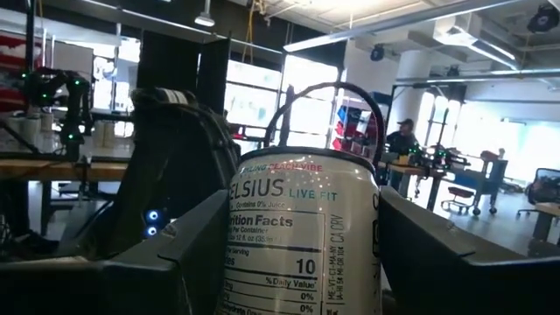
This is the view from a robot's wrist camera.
Prompt: Where along the depth axis is the surface at (474, 25), counting from the camera, in metres?
Response: 3.27 m

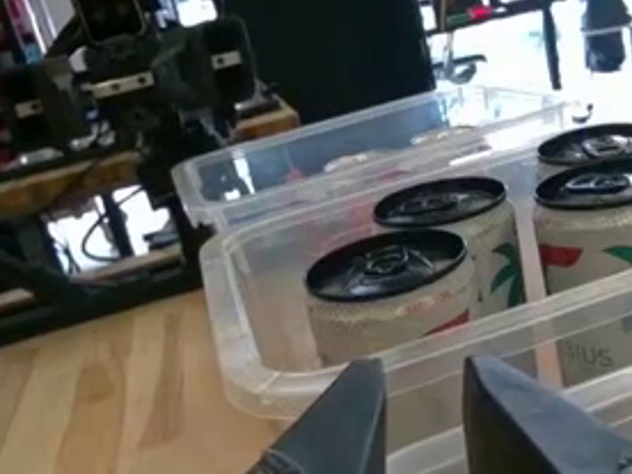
Prompt: Where along the depth axis is the surface at (367, 271), counting from the camera, in metres?
Response: 0.24 m

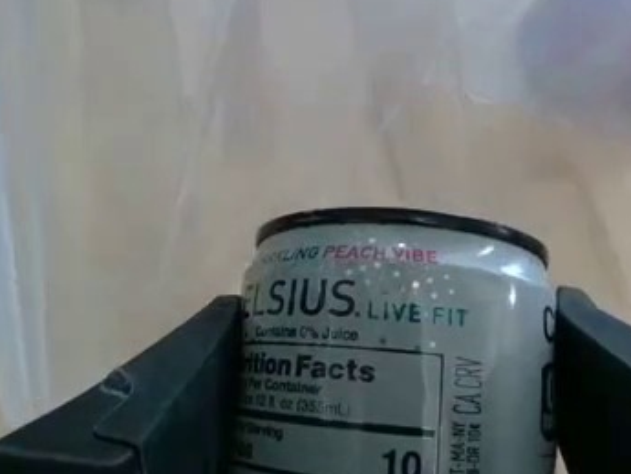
Prompt: Where along the depth axis is the surface at (547, 293), counting from the camera, in metres?
Response: 0.09 m

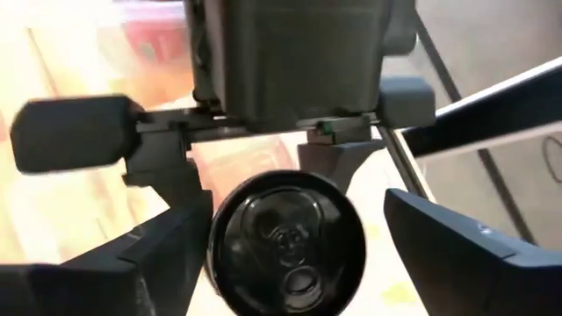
Prompt: Where along the depth axis is the surface at (250, 293), counting from the camera, in metres?
Response: 0.10 m

